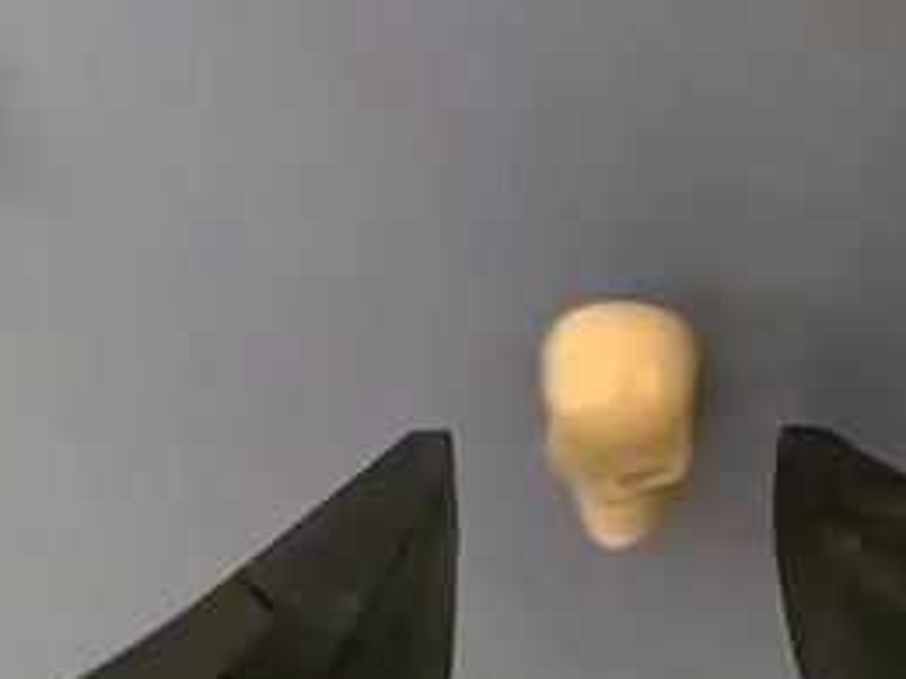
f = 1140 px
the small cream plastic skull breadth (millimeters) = 13
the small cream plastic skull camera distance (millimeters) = 105
